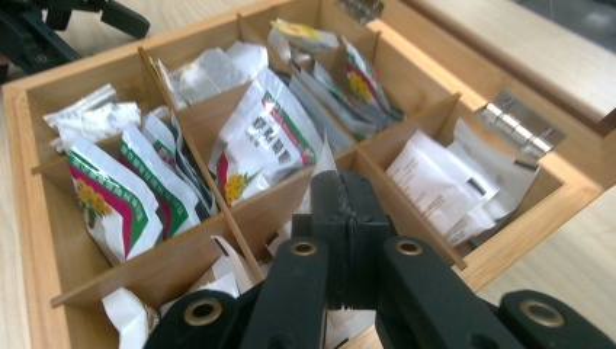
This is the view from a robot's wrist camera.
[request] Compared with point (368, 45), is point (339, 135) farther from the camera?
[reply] no
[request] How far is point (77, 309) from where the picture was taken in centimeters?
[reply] about 12.3 cm
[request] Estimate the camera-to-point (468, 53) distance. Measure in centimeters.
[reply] about 17.6 cm
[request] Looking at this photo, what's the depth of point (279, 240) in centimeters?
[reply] about 17.3 cm
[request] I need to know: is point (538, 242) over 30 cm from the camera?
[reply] no
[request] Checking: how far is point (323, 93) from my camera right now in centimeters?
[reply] about 17.3 cm
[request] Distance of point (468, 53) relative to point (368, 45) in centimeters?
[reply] about 6.3 cm
